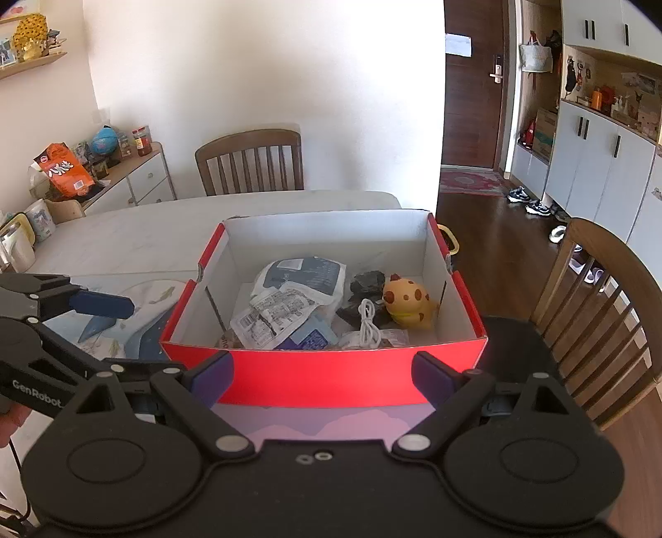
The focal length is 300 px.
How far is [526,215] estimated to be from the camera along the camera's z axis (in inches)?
78.78

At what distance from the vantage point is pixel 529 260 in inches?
62.70

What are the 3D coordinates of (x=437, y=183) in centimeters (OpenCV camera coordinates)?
(51.4, -44.9, 127.7)

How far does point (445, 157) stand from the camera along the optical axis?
265.0 cm

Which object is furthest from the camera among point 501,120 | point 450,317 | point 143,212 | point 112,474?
point 501,120

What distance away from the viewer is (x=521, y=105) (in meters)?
2.000

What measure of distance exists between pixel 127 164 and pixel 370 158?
1087mm

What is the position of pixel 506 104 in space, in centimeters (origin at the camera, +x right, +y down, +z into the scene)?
(172.7, -167.6, 217.5)

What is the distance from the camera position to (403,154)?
3.967 feet

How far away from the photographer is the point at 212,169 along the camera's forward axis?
1.200m

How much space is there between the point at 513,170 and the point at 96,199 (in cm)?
314.0

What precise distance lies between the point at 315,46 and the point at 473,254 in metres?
1.400

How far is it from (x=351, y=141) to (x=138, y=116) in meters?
1.017

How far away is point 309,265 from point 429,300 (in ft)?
0.495

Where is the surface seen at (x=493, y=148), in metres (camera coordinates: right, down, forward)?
(1.697, -1.337, 2.539)

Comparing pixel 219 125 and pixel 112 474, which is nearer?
pixel 112 474

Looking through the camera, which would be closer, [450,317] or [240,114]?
[450,317]

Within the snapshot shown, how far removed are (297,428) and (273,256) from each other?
230 mm

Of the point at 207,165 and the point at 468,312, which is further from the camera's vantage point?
the point at 207,165

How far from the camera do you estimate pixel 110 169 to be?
3.628ft

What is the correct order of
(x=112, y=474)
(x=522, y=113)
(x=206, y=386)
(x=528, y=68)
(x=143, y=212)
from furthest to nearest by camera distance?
(x=522, y=113)
(x=528, y=68)
(x=143, y=212)
(x=206, y=386)
(x=112, y=474)

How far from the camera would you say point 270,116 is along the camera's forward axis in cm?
114.2

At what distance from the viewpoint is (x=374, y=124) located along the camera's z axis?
1139 millimetres
